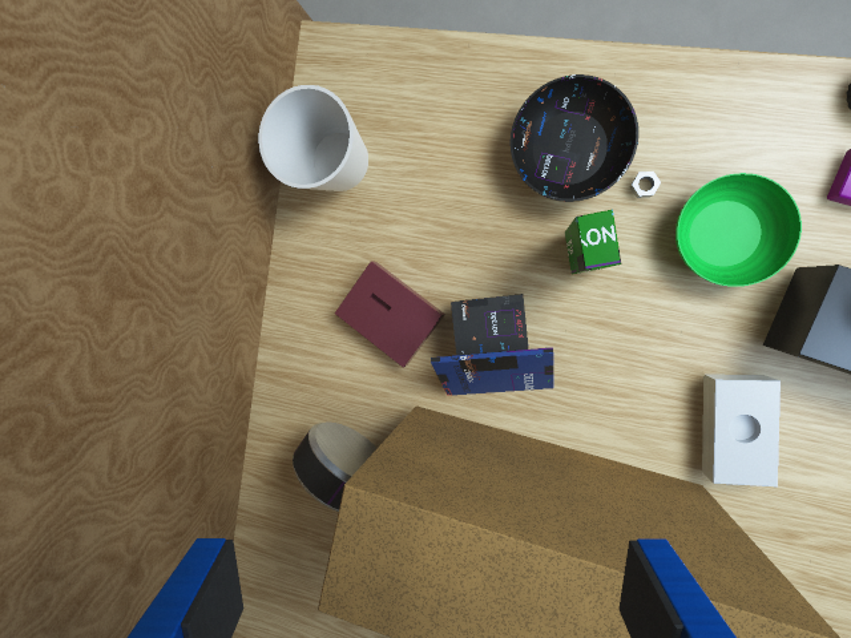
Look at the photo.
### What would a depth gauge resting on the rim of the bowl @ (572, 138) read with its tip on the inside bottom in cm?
2.8 cm.

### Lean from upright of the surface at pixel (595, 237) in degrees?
90 degrees.

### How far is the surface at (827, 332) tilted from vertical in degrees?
90 degrees.

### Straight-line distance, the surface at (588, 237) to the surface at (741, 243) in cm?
16.1 cm.

